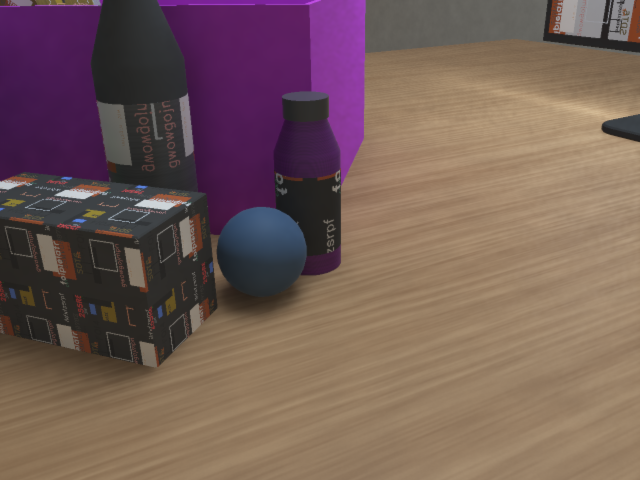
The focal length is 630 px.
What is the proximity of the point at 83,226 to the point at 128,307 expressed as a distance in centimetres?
4.7

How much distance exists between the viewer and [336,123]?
0.548 metres

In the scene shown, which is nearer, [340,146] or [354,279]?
[354,279]

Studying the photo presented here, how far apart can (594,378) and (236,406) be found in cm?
18.1

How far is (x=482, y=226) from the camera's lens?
19.76 inches

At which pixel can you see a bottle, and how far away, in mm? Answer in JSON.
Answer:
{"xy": [310, 178], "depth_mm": 401}

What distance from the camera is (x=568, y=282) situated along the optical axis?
0.414 meters

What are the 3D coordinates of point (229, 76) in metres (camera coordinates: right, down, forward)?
(-0.064, -0.115, 0.442)

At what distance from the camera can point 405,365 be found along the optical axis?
0.334 meters

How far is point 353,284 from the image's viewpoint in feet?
1.369

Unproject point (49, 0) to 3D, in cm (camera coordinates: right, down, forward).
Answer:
(-23.1, -20.5, 53.8)

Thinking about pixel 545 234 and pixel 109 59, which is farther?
pixel 545 234

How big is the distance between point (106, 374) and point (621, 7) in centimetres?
75.2

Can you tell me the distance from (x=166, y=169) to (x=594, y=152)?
0.478 m

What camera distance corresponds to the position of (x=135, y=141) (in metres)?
0.409

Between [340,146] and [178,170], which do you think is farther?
[340,146]

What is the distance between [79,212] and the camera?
335 mm

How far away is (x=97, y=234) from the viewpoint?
0.312 m

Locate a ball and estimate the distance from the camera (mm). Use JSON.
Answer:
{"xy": [261, 251], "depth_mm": 371}
